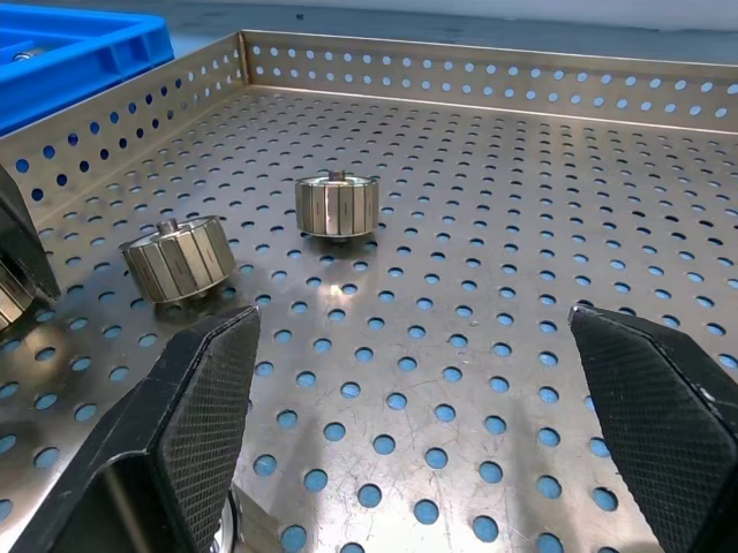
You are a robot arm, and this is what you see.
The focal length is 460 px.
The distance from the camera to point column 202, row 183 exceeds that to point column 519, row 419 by 11.4 centimetres.
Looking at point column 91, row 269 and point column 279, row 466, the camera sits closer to point column 279, row 466.
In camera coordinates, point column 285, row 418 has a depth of 13.8 centimetres.
